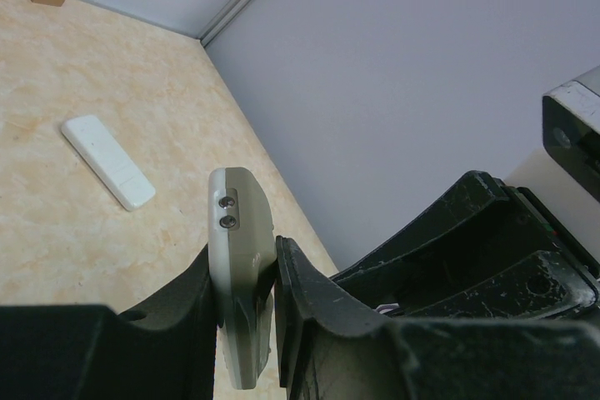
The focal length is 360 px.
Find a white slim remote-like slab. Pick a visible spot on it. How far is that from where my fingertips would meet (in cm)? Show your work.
Where the fingertips would meet: pixel (252, 247), depth ≈ 14.9 cm
White slim remote-like slab: pixel (83, 129), depth ≈ 43.9 cm
Ahead = object depth - fingertip depth = 43.9 - 14.9 = 29.0 cm
Right of the fingertips ≈ -20.7 cm
Down from the fingertips ≈ -10.6 cm
Distance = √(ahead² + right² + down²) = √(29.0² + (-20.7)² + (-10.6)²) = 37.2 cm
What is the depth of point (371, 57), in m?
0.77
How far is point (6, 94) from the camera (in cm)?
40.1
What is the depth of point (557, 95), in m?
0.13
